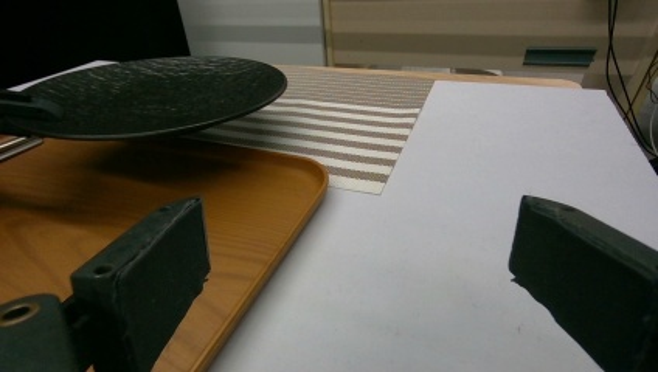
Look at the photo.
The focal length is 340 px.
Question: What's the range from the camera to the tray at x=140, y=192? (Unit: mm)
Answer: 255 mm

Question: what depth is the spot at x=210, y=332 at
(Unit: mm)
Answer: 157 mm

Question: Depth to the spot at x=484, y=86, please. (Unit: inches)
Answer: 15 in

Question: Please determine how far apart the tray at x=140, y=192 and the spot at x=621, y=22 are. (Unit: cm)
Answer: 147 cm

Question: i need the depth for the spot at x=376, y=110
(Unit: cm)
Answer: 36 cm

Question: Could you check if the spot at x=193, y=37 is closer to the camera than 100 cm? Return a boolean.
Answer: false

